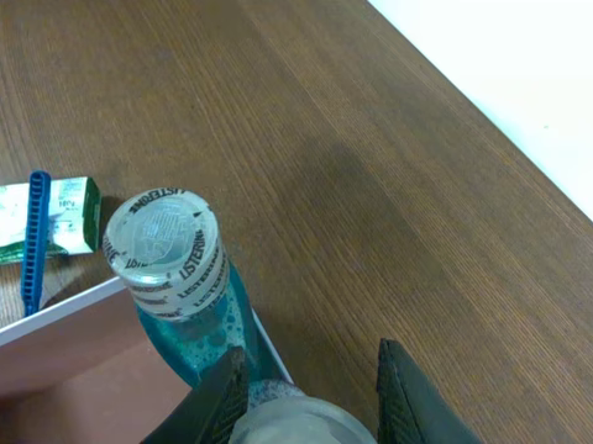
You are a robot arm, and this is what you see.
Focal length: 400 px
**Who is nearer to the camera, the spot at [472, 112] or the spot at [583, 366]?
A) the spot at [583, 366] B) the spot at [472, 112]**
A) the spot at [583, 366]

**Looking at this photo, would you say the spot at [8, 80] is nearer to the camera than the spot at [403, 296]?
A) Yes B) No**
B) No

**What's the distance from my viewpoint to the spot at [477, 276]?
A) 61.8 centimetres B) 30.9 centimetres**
B) 30.9 centimetres

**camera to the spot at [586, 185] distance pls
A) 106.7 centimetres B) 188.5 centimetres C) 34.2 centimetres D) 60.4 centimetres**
C) 34.2 centimetres

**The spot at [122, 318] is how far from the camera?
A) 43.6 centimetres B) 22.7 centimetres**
B) 22.7 centimetres

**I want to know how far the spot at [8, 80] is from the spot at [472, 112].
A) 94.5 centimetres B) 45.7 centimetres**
B) 45.7 centimetres

